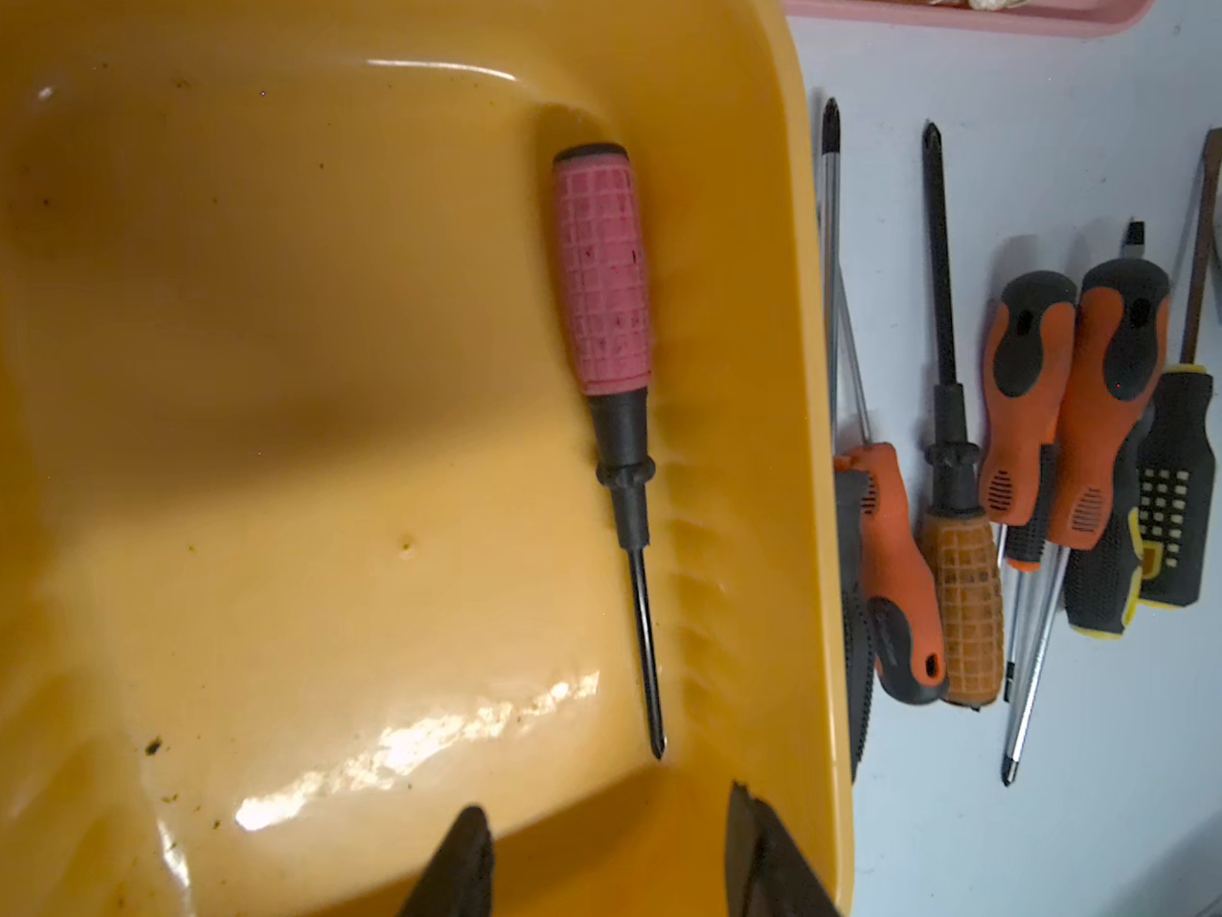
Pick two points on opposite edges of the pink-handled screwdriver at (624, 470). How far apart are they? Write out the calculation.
Physical size ≈ 15.9 cm
Edge pixels: (590, 145), (655, 757)
Size in pixels = √((655 - 590)² + (757 - 145)²) = 615 px
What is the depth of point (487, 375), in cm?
16.5
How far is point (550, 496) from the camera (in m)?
0.175
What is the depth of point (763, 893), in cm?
7.6
